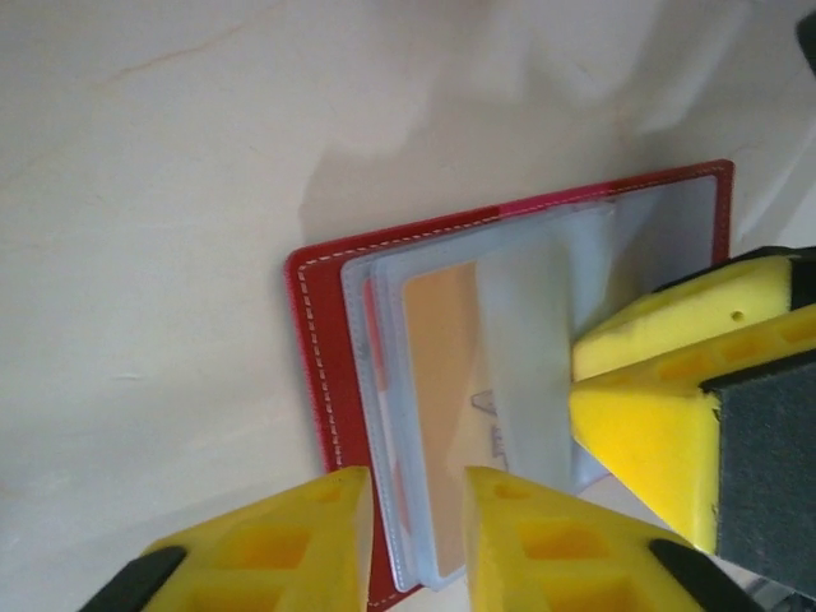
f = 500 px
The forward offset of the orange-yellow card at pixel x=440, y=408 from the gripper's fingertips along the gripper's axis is 35mm.
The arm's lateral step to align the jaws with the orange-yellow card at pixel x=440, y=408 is 6mm right.
